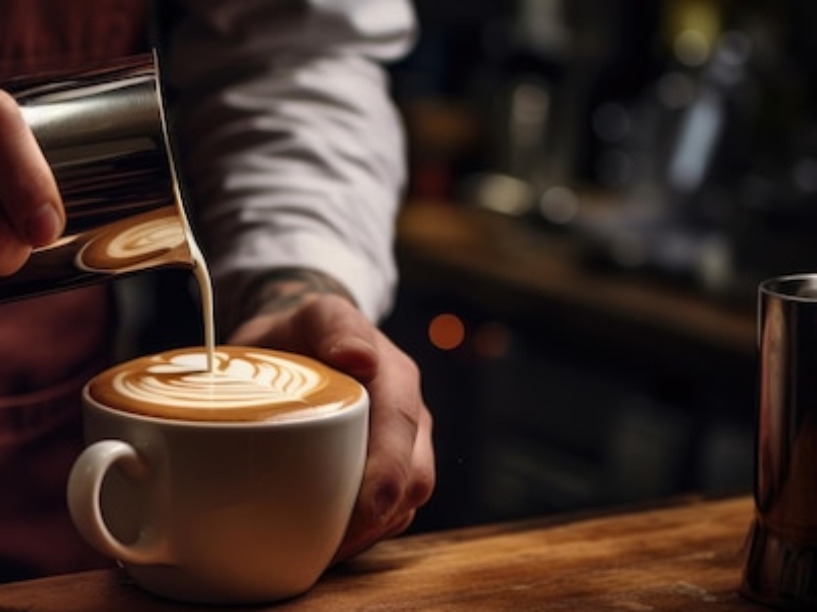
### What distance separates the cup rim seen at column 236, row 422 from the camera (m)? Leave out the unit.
0.865

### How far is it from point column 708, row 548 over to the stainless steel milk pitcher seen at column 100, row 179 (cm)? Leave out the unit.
28.7

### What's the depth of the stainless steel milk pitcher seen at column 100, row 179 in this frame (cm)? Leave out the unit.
85.8

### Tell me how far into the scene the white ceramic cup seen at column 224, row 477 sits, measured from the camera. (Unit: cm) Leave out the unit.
86.9

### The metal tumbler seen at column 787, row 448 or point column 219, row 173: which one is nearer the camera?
metal tumbler seen at column 787, row 448

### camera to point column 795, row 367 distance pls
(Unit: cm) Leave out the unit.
89.0

